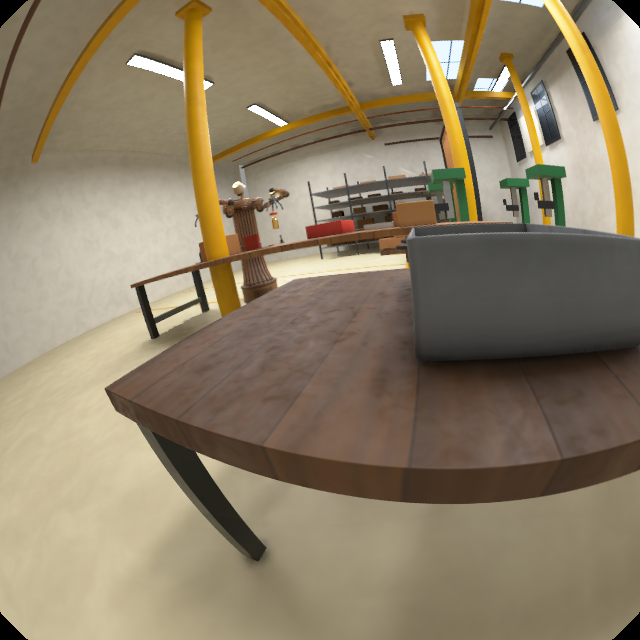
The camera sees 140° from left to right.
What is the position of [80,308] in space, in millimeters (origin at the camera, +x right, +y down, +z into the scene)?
(-6445, -309, 4935)

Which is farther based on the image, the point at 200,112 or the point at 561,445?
the point at 200,112

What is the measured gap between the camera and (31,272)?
11.430ft

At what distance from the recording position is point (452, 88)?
5.028m

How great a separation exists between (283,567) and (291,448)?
27.86 inches

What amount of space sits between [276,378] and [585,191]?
7148 mm

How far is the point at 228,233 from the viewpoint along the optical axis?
10824 mm

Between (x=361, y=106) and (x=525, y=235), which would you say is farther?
(x=361, y=106)

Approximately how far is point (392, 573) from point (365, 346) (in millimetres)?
680

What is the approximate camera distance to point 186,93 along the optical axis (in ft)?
6.403

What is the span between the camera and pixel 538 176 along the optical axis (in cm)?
211.0

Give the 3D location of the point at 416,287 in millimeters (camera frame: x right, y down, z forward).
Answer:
(99, -34, 255)

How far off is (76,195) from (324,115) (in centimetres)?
780.9

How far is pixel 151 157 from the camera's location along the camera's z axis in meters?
6.619

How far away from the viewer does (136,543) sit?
534mm

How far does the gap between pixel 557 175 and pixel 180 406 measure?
3964 mm

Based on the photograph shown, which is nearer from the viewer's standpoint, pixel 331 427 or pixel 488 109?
pixel 331 427

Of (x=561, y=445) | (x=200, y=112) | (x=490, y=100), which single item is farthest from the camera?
(x=490, y=100)

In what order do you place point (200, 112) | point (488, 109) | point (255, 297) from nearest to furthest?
point (200, 112) → point (255, 297) → point (488, 109)

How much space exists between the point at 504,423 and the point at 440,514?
723 mm

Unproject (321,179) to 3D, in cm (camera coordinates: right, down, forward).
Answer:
(6.4, -596.9, 1000.6)

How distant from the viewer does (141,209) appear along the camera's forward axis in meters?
6.645

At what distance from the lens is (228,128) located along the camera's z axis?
671.1cm
